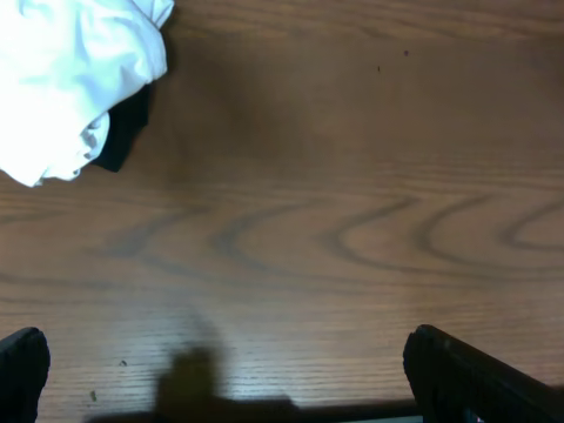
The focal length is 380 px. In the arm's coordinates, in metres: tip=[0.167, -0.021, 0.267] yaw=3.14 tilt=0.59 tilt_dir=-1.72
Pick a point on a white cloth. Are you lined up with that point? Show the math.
White cloth: pixel (15, 69)
Where the gripper would land: (198, 284)
Offset right in the image ≈ -0.142 m
Offset up in the image ≈ 0.163 m
Image right, in the arm's axes = (cos(yaw), sin(yaw)) = (cos(3.14), sin(3.14)) = (-1.000, 0.002)
Image up, in the arm's axes = (-sin(yaw), cos(yaw)) = (-0.002, -1.000)
Move = offset right × image right + offset up × image up = -0.142 × (-1.000, 0.002) + 0.163 × (-0.002, -1.000) = (0.142, -0.163) m
Target = tip + move = (0.167, -0.021) + (0.142, -0.163) = (0.309, -0.184) m
Distance to move = √(0.142² + (-0.163)²) = 0.216 m
Lined up (within 0.02 m)? 0.216 ≥ 0.02, so no
